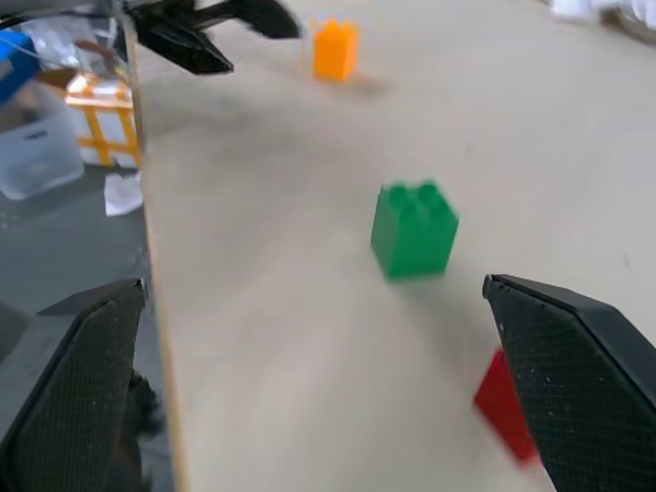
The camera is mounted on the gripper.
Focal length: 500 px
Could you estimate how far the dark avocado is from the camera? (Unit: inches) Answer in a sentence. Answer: I can't tell, because I don't see any dark avocado.
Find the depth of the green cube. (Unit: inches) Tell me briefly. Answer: 9.3 inches or so.
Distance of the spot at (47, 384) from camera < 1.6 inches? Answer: No
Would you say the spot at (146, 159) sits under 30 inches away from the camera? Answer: Yes
